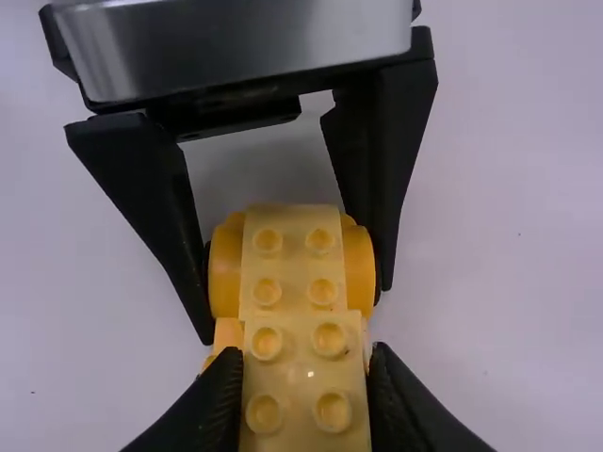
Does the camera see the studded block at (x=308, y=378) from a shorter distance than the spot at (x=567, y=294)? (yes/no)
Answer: yes
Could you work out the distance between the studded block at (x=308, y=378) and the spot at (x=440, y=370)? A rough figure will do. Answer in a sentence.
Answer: Between the studded block at (x=308, y=378) and the spot at (x=440, y=370), the distance is 8 centimetres.
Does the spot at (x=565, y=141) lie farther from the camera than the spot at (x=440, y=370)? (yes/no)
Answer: yes
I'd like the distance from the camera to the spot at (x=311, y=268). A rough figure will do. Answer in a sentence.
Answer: The camera's distance to the spot at (x=311, y=268) comes out to 10 centimetres.
